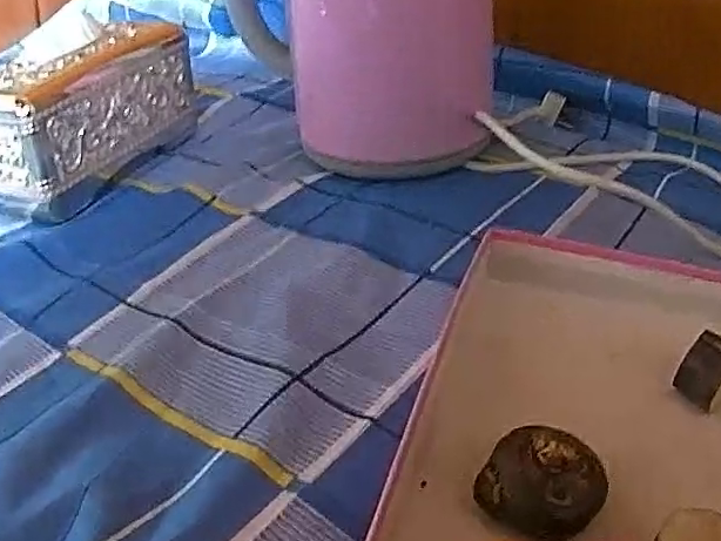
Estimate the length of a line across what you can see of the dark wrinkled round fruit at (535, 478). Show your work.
Real size ≈ 4.4 cm
Edges: (493, 451), (594, 516)
Size in pixels = √((594 - 493)² + (516 - 451)²) = 120 px
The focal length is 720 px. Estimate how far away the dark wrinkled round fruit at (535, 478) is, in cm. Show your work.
Depth = focal length · real size / size in pixels = 720 · 4.4 / 120 = 26.4 cm
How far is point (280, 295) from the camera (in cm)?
37.8
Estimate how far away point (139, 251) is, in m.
0.410
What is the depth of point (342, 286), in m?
0.387
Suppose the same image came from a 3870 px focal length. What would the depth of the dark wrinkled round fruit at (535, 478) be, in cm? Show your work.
Depth = focal length · real size / size in pixels = 3870 · 4.4 / 120 = 141.9 cm
